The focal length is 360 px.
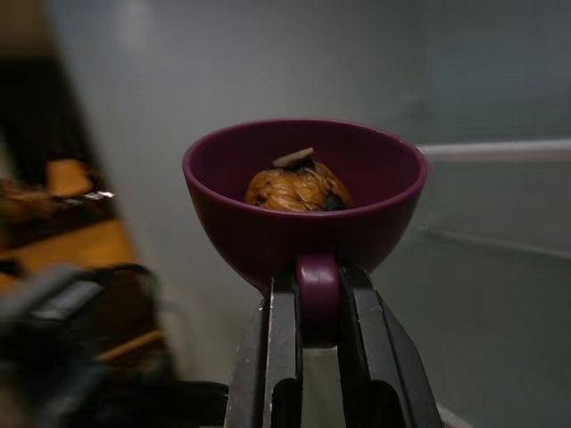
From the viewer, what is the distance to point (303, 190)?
150 millimetres

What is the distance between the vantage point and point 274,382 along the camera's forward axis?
0.217 feet

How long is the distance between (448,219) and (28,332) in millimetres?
517

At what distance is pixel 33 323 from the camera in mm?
177

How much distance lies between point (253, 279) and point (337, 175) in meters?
0.08

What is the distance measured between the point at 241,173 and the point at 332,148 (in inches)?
1.95

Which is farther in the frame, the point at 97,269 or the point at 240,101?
the point at 240,101

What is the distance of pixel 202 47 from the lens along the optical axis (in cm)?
34.5

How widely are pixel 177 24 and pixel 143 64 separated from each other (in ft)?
0.17

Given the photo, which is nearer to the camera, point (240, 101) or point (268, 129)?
point (268, 129)

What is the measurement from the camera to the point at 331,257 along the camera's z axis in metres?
0.10

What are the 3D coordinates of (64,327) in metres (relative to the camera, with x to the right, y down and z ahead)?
(-0.110, 0.059, 0.179)

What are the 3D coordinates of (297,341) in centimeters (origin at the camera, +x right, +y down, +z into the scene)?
(0.3, 2.7, 7.3)

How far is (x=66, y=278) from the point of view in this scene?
0.19 m

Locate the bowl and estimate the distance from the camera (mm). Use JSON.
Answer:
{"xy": [303, 196], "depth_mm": 147}

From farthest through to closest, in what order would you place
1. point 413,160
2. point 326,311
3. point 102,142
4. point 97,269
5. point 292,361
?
point 102,142 > point 97,269 > point 413,160 > point 326,311 > point 292,361

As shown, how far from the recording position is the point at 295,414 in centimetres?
6.8

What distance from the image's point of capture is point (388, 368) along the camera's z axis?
0.07m
